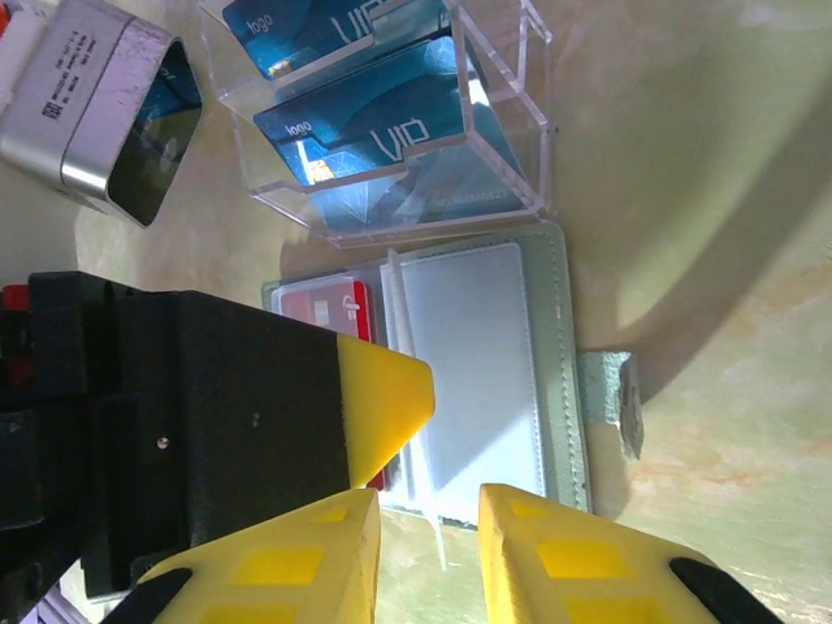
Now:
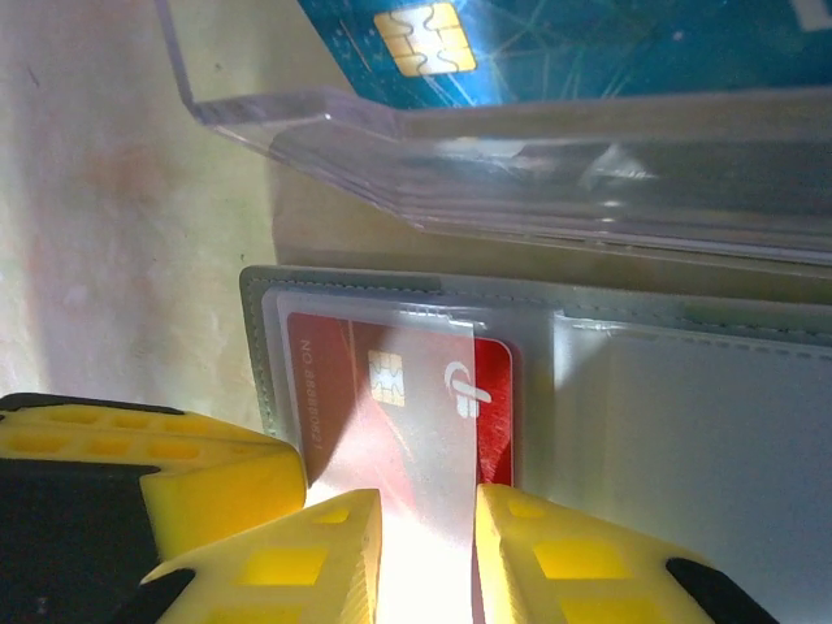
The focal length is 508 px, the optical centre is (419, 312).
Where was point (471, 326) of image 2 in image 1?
[352, 278]
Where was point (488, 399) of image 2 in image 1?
[358, 308]
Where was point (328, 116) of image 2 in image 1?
[285, 188]
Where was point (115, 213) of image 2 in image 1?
[195, 276]
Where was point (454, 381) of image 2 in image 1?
[346, 304]
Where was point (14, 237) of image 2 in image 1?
hidden
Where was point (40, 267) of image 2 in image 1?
hidden
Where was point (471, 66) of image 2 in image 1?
[331, 176]
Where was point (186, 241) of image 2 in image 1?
[235, 281]
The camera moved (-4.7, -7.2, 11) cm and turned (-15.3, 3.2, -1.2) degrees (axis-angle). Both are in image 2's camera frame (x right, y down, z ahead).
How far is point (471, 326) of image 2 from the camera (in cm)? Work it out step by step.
Same point in image 1: (352, 278)
Lens distortion: small
With the camera's turn undone = (352, 278) rotated by (15.3, -3.2, 1.2) degrees = (320, 133)
Shift in y = 133 − 326 = -193 px
Pixels from centre = 133 − 312 = -179 px
Depth = (focal length × move down − pixels from centre × move ahead) / shift = (508 × (-7.2) − (-179) × 11) / (-193) = (-3657.6 − (-1969)) / (-193) = -1688.6 / (-193) = 8.7 cm
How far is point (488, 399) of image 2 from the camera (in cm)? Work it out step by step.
Same point in image 1: (358, 308)
Lens distortion: small
With the camera's turn undone = (358, 308) rotated by (15.3, -3.2, 1.2) degrees = (327, 166)
Shift in y = 166 − 399 = -233 px
Pixels from centre = 166 − 312 = -146 px
Depth = (focal length × move down − pixels from centre × move ahead) / shift = (508 × (-7.2) − (-146) × 11) / (-233) = (-3657.6 − (-1606)) / (-233) = -2051.6 / (-233) = 8.8 cm
